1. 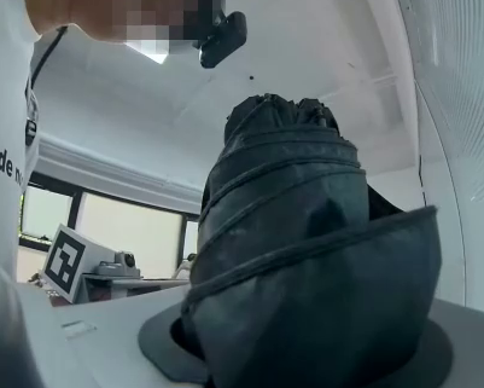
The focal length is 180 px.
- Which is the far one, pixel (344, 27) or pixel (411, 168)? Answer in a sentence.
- I think pixel (411, 168).
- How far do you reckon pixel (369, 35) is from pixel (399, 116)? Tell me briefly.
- Roughly 5.7 feet in a straight line.
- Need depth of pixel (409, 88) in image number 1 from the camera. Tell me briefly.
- Close to 3.3 feet.
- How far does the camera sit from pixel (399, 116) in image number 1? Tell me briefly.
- Maybe 7.6 feet.
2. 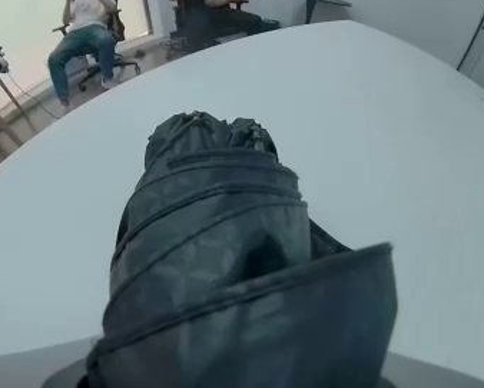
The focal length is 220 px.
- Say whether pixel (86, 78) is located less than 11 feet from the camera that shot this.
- yes
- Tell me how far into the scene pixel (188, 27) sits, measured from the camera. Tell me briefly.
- Roughly 5.4 feet.
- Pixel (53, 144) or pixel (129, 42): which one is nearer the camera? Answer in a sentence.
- Pixel (53, 144) is in front.
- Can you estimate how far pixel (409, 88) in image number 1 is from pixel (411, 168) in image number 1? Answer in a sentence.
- They're about 5.8 feet apart.
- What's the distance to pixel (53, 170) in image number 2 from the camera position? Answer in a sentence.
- It's about 0.7 feet away.
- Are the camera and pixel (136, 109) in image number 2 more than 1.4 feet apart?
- no
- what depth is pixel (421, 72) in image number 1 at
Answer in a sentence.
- Pixel (421, 72) in image number 1 sits about 2.1 feet away.
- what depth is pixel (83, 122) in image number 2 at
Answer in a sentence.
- It's 0.8 feet away.
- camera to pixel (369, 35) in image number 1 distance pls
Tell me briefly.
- Around 4.5 feet.
